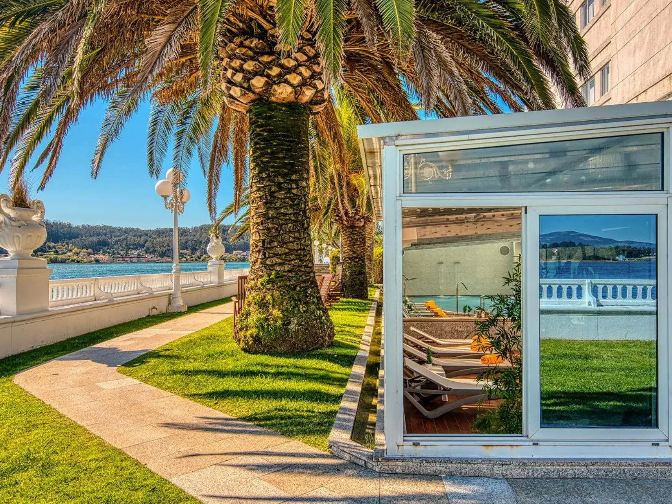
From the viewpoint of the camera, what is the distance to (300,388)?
664cm

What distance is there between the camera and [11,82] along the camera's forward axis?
23.9 feet

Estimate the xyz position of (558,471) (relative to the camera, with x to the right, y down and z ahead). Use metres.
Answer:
(1.84, 1.81, 3.99)

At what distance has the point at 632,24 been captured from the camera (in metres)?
17.8

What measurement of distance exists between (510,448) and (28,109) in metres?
8.63

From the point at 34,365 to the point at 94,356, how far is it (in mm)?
938

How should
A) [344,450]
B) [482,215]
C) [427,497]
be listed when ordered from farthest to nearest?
1. [482,215]
2. [344,450]
3. [427,497]

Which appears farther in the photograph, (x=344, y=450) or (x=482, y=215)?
(x=482, y=215)

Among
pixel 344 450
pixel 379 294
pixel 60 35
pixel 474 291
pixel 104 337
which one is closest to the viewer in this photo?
pixel 344 450

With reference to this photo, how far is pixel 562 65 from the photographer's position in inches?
272

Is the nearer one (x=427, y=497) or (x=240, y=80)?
(x=427, y=497)

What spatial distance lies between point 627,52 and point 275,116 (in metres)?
16.6

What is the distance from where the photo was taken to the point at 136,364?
8319 millimetres

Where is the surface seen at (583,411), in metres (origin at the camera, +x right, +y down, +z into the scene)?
(2.14, 1.38, 4.17)

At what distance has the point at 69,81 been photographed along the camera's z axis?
8706mm

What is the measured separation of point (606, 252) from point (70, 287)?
1195 cm

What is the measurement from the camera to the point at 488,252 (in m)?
13.4

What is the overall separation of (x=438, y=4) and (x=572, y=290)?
5.35 meters

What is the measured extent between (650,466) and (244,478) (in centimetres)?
334

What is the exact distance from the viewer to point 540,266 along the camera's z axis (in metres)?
4.21

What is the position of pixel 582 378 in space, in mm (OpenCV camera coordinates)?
(2176, 1112, 4260)

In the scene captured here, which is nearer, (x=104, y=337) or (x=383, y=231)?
(x=383, y=231)

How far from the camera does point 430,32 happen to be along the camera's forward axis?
6787 millimetres
